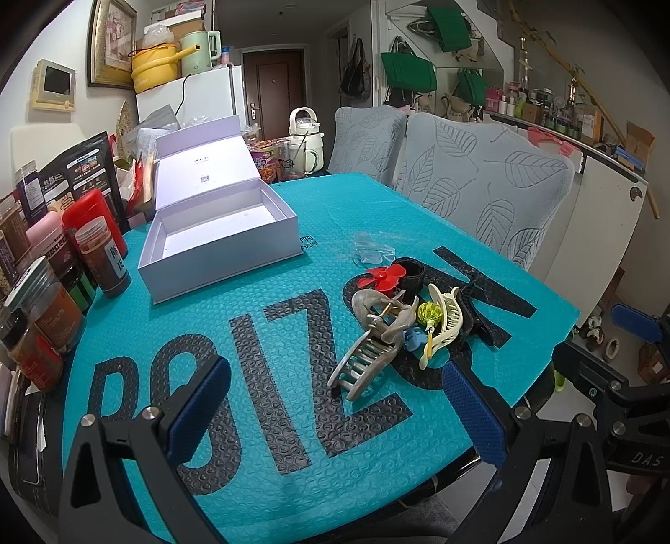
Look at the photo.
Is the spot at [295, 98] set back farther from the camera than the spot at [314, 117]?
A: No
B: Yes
B
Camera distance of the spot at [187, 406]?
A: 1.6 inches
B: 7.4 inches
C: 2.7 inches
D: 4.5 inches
C
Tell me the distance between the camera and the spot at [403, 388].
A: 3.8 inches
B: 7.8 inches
B
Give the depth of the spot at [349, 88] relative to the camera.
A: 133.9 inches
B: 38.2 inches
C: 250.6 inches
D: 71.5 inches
D
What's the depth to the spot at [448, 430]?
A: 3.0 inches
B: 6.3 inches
B
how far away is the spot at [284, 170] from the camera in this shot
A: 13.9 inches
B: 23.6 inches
B
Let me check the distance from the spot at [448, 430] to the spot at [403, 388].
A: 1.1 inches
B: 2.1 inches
B
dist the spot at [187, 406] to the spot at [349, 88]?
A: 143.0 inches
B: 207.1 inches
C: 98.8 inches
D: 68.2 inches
C
